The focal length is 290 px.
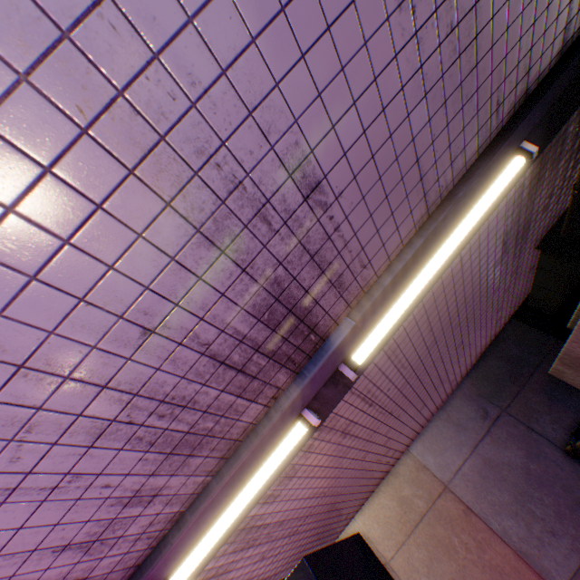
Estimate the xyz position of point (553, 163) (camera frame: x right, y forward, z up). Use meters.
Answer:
(2.72, 3.00, 1.31)

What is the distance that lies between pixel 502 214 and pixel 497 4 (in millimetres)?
1807

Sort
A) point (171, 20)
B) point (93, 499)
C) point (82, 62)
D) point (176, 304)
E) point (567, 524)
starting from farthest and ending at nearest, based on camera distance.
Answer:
1. point (567, 524)
2. point (93, 499)
3. point (176, 304)
4. point (171, 20)
5. point (82, 62)

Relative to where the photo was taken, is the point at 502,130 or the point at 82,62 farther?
the point at 502,130

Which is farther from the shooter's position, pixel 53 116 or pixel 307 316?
pixel 307 316

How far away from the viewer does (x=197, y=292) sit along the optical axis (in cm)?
118

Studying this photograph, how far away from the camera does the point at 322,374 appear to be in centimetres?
190

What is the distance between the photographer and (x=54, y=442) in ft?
3.61

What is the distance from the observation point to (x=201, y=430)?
5.19 ft

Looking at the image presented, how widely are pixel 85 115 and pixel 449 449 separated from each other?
6001mm

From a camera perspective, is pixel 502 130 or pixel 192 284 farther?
pixel 502 130

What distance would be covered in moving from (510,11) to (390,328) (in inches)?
79.5

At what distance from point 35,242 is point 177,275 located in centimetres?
41

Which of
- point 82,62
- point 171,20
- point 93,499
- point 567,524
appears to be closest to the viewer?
point 82,62

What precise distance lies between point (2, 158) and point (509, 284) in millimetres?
5213

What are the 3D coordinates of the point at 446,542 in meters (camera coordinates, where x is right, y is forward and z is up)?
(2.32, 4.30, -3.74)

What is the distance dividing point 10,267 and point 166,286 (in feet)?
1.39

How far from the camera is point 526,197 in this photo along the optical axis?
2980mm

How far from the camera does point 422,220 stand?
1969 mm

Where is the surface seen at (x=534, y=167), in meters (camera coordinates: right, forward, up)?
(2.30, 2.73, 1.16)

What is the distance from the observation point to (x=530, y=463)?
14.0ft

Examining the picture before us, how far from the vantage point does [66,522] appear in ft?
4.29

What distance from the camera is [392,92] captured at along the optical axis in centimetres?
132
